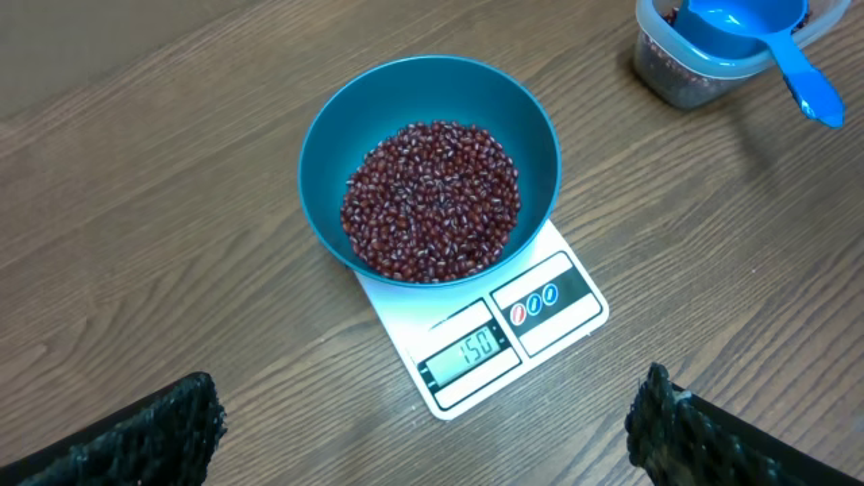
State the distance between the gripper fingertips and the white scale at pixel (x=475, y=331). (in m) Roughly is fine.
roughly 0.23 m

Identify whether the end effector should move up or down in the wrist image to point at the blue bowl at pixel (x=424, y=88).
up

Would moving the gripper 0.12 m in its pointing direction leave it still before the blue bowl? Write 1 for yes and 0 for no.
1

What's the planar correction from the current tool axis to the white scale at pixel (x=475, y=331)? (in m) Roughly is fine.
right 0.03 m; down 0.13 m

